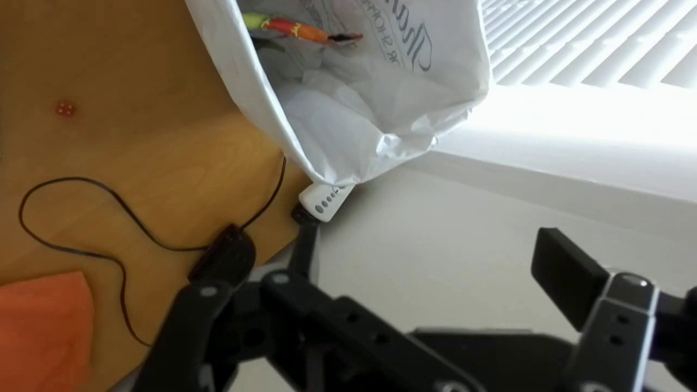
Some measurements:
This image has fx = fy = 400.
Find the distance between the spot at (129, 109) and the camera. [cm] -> 49.4 cm.
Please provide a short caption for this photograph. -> Robot gripper near an open white bag
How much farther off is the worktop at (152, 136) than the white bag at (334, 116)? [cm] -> 11.3 cm.
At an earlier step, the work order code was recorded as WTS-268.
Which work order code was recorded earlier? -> The recorded work order code was WTS-268.
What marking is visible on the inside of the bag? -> Grey printed lettering is visible on it.
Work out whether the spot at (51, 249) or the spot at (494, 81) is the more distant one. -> The spot at (494, 81).
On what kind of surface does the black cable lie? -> A brown wooden tabletop
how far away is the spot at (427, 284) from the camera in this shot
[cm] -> 51.9 cm.
